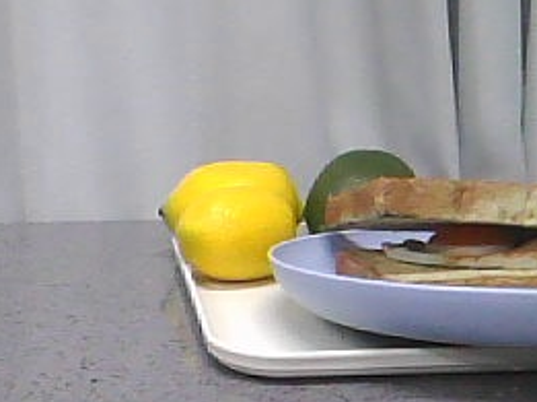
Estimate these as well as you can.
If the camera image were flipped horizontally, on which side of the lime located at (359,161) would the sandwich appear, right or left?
left
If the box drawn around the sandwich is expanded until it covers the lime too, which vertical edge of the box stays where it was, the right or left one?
right
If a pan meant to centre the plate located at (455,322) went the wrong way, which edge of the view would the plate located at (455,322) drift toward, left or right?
right
